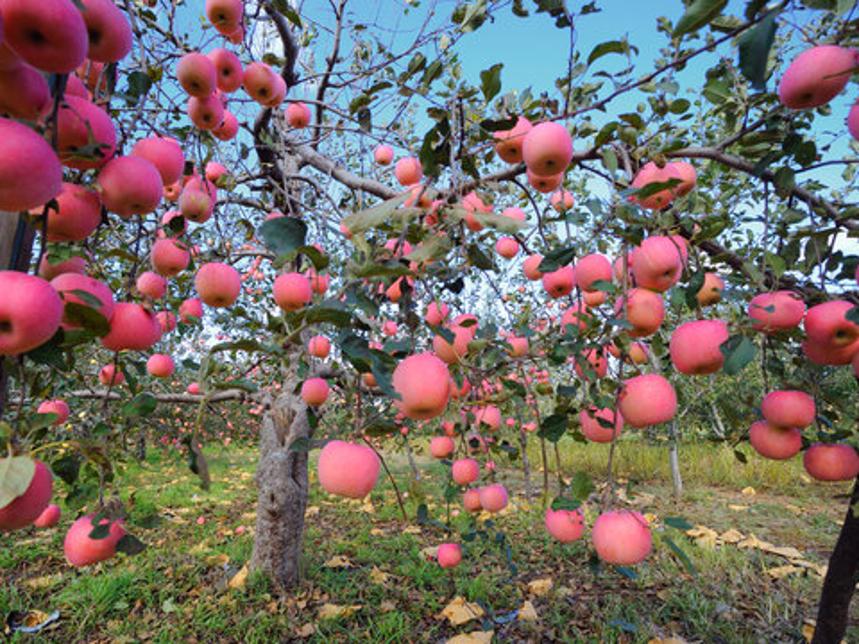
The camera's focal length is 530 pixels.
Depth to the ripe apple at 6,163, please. about 39.7 cm
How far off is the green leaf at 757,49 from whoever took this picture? about 43.5 cm
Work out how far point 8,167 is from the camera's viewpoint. about 39.7 cm
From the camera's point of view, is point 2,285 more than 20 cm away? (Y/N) Y
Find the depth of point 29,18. about 41.1 cm
